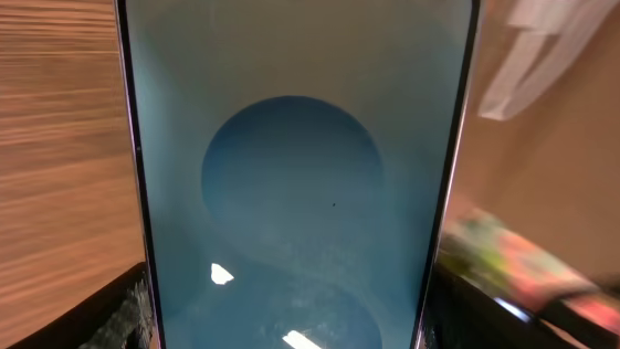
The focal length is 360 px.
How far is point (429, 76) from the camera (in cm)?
7.2
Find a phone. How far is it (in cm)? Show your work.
Location: (298, 54)
Endpoints: (134, 152), (454, 152)
Size in the image = 454 - 134 = 320 px
True size ≈ 6.9 cm
Depth = focal length × true size / size in the image = 360 × 6.9 / 320 = 7.8 cm
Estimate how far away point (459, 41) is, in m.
0.070
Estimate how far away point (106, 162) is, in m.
0.155
